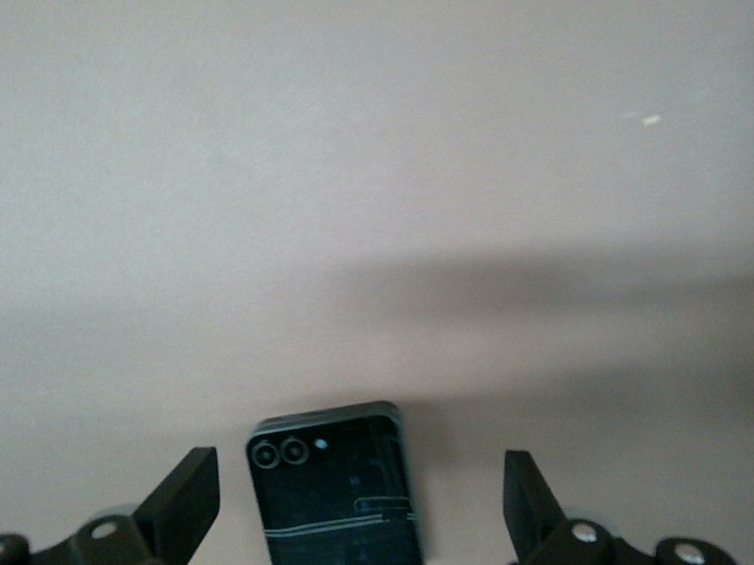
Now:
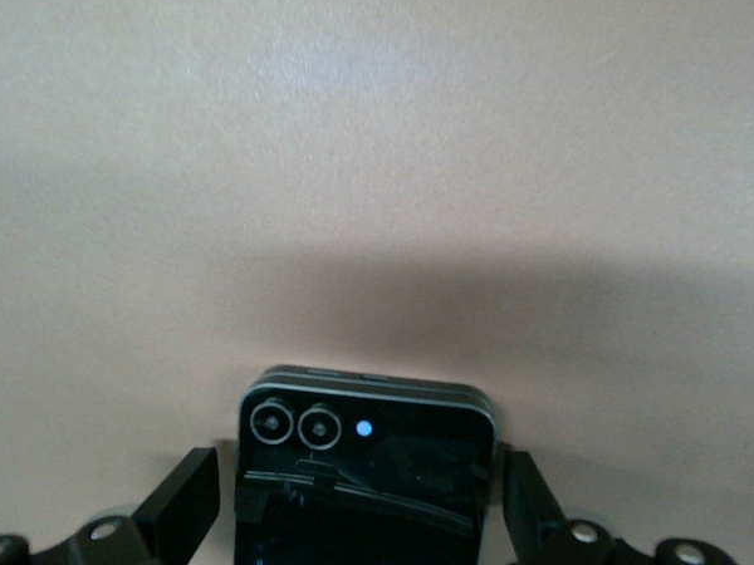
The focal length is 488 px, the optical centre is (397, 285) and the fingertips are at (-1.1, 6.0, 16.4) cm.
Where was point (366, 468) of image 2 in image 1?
[330, 468]
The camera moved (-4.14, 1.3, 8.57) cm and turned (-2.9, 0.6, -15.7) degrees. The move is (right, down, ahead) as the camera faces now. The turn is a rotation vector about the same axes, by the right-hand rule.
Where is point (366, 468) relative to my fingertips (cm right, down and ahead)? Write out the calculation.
Match in image 1: (330, 468)
Lens distortion: small
Corrected for the turn = (330, 468) rotated by (2.9, -0.6, 15.7) degrees = (283, 416)
Disparity in x = 283 − 366 = -83 px
Pixels from centre = 283 − 397 = -114 px
Depth = (focal length × move right − pixels from centre × move ahead) ÷ disparity = (488 × (-4.14) − (-114) × 8.57) ÷ (-83) = (-2020.32 − (-976.98)) ÷ (-83) = -1043.34 ÷ (-83) = 12.6 cm
Right of the camera = (x − centre x) × depth ÷ focal length = (366 − 397) × 12.6 ÷ 488 = -0.8 cm
Down from the camera = (y − centre y) × depth ÷ focal length = (468 − 285) × 12.6 ÷ 488 = 4.7 cm
From the fingertips = (right, down, depth) − fingertips = (-0.8, 4.7, 12.6) − (-1.1, 6.0, 16.4) = (0.3, -1.3, -3.8) cm
Between the fingers? maybe
